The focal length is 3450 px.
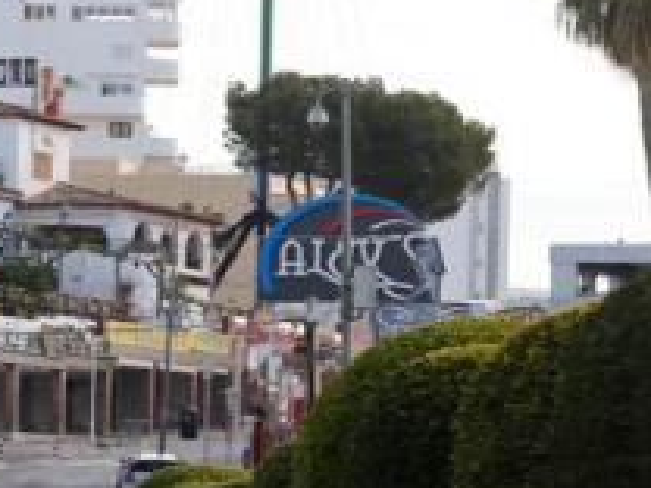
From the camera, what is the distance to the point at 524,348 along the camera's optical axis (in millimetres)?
28035

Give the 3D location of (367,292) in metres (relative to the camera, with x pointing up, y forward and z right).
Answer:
(-0.83, 59.44, 0.72)

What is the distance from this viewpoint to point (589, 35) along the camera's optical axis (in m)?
41.8

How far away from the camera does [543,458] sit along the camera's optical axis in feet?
88.6

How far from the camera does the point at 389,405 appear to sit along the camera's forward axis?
3520 centimetres

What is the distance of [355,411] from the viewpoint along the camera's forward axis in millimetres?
36358

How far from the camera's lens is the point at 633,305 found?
79.8 feet

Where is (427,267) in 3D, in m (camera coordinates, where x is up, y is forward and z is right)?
(-0.42, 61.26, 1.79)

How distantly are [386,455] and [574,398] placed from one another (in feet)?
33.6

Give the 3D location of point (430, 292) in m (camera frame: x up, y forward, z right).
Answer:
(-0.86, 61.13, 1.84)

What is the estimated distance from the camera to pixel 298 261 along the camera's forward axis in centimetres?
6406

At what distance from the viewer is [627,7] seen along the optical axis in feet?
130

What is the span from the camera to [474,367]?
34208 millimetres
